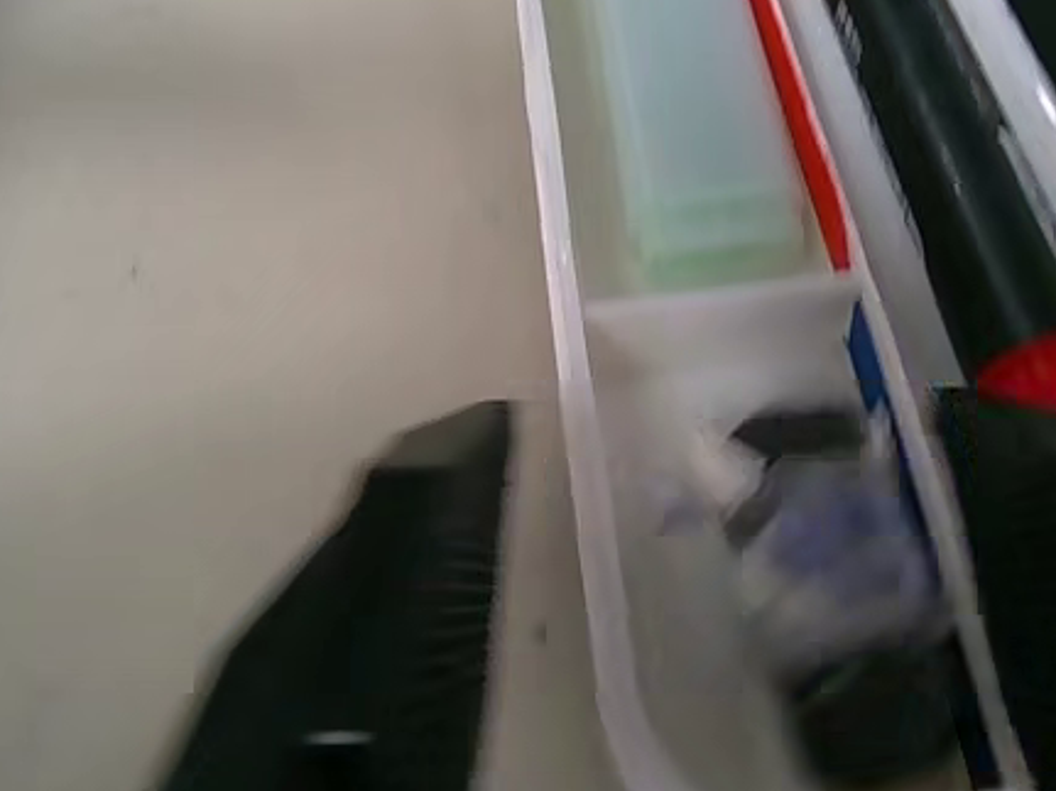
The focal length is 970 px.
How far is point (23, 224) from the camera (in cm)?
15.7
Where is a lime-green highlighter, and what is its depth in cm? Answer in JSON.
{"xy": [709, 182], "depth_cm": 14.4}
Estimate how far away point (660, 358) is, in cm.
13.8
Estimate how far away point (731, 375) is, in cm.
14.1
